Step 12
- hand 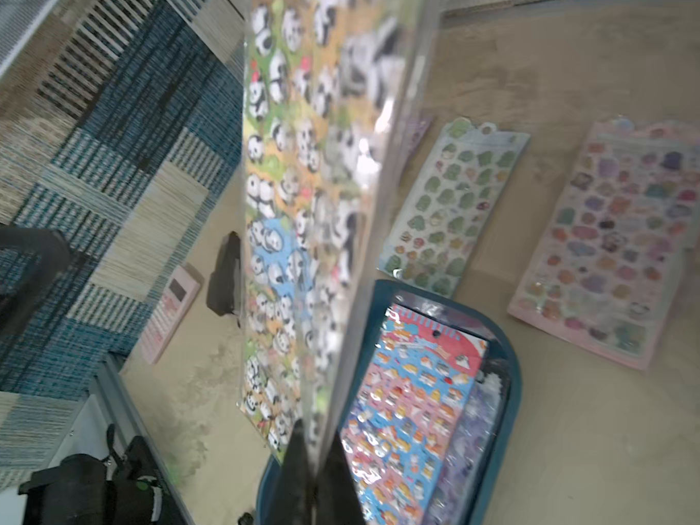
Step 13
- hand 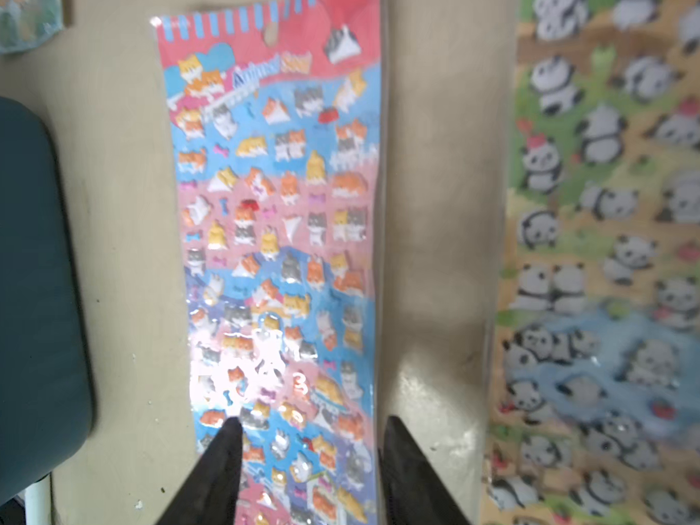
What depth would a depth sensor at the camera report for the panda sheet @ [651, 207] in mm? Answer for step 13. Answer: 94 mm
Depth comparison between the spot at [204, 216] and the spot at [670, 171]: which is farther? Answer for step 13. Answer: The spot at [204, 216]
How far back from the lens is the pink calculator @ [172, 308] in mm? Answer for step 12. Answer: 574 mm
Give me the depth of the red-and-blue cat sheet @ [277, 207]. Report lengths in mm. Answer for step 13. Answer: 131 mm
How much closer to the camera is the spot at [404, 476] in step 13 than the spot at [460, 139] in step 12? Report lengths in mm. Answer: 353 mm
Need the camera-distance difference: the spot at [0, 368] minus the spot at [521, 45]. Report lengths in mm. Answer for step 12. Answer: 78 mm
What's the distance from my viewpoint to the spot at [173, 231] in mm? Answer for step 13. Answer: 162 mm
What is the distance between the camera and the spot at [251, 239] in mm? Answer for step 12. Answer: 139 mm
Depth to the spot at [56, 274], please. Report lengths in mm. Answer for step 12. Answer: 161 mm
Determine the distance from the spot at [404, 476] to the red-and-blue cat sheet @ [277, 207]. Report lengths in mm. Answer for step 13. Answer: 90 mm
